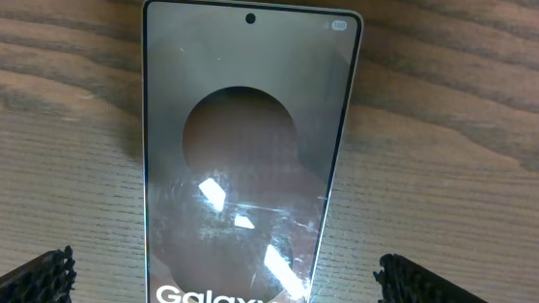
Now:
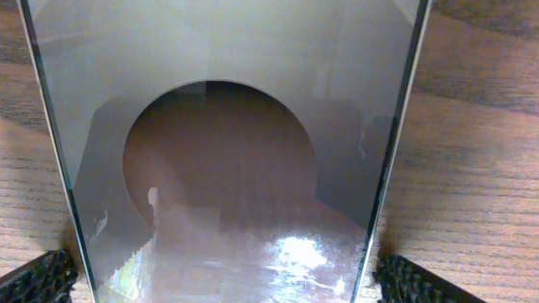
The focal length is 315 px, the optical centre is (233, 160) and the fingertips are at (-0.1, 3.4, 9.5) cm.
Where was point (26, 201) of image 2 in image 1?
[110, 158]
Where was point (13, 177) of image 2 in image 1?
[104, 141]
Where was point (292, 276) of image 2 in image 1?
[280, 216]
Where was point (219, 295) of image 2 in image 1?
[231, 229]
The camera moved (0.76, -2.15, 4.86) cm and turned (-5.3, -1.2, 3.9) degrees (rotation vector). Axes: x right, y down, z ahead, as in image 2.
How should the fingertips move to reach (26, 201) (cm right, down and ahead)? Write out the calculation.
Same point in image 1: (110, 158)
Lens distortion: small
Corrected for the turn = (110, 158) rotated by (5.3, 1.2, -3.9) degrees = (116, 137)
Shift in x = 116 - 26 = 90 px
Pixels from centre = 116 - 233 = -117 px
Depth = (focal length · move right - pixels from centre · move ahead) / shift = (315 · 0.76 - (-117) · 4.86) / 90 = (239.4 - (-568.62)) / 90 = 808.02 / 90 = 9.0 cm
Right of the camera = (x - centre x) · depth / focal length = (26 - 233) · 9.0 / 315 = -5.9 cm
Down from the camera = (y - centre y) · depth / focal length = (201 - 160) · 9.0 / 315 = 1.2 cm
From the fingertips = (right, down, depth) - fingertips = (-5.9, 1.2, 9.0) - (-0.1, 3.4, 9.5) = (-5.8, -2.2, -0.5) cm
Between the fingers? no
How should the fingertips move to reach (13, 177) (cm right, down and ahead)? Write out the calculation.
Same point in image 1: (104, 141)
Lens distortion: small
Corrected for the turn = (104, 141) rotated by (5.3, 1.2, -3.9) degrees = (109, 120)
Shift in x = 109 - 13 = 96 px
Pixels from centre = 109 - 233 = -124 px
Depth = (focal length · move right - pixels from centre · move ahead) / shift = (315 · 0.76 - (-124) · 4.86) / 96 = (239.4 - (-602.64)) / 96 = 842.04 / 96 = 8.8 cm
Right of the camera = (x - centre x) · depth / focal length = (13 - 233) · 8.8 / 315 = -6.1 cm
Down from the camera = (y - centre y) · depth / focal length = (177 - 160) · 8.8 / 315 = 0.5 cm
From the fingertips = (right, down, depth) - fingertips = (-6.1, 0.5, 8.8) - (-0.1, 3.4, 9.5) = (-6.0, -2.9, -0.7) cm
Between the fingers? no
